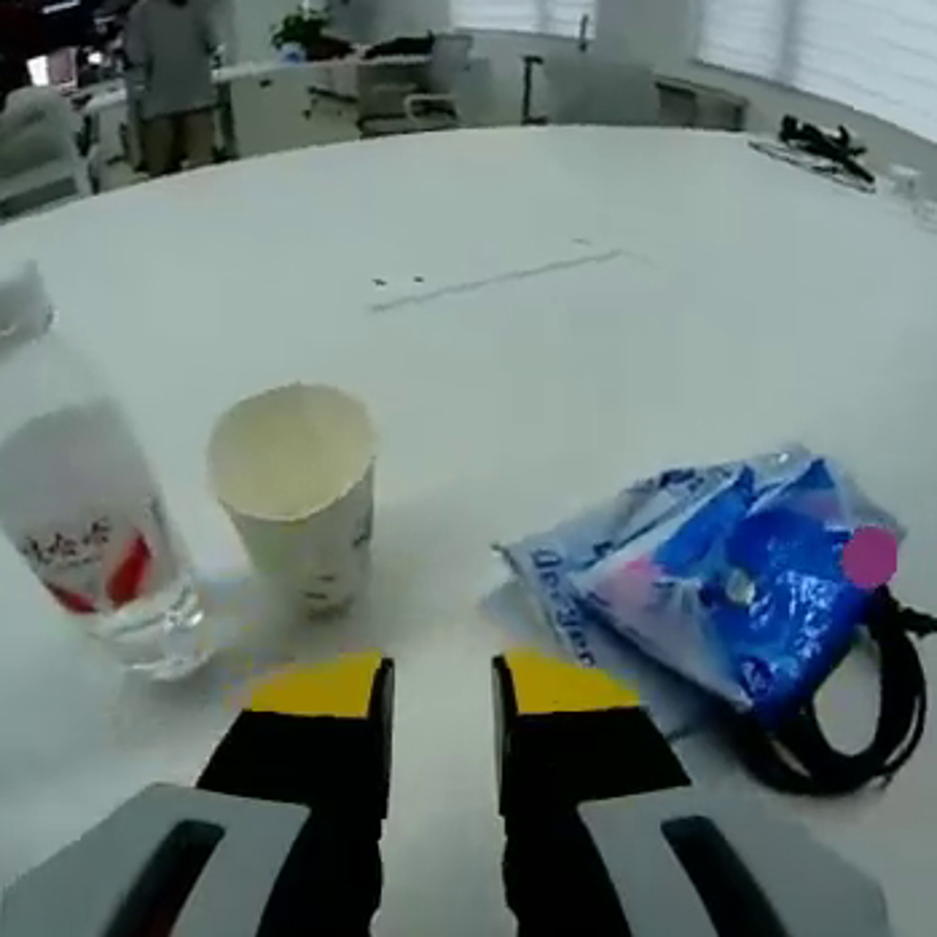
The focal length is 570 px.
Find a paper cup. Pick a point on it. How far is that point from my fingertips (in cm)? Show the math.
Where the fingertips would meet: at (431, 628), depth ~ 12.4 cm
Paper cup: at (291, 449), depth ~ 23.3 cm
Ahead = object depth - fingertip depth = 23.3 - 12.4 = 10.9 cm
Right of the fingertips ~ -6.1 cm
Down from the fingertips ~ -3.3 cm
Straight-line distance = sqrt(ahead**2 + right**2 + down**2) = sqrt(10.9**2 + (-6.1)**2 + (-3.3)**2) = 12.9 cm
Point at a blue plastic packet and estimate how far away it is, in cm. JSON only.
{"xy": [707, 565], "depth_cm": 19.5}
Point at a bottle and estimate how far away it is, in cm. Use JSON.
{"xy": [68, 489], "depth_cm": 13.6}
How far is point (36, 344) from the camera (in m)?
0.122
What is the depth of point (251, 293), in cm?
47.4
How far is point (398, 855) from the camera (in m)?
0.159
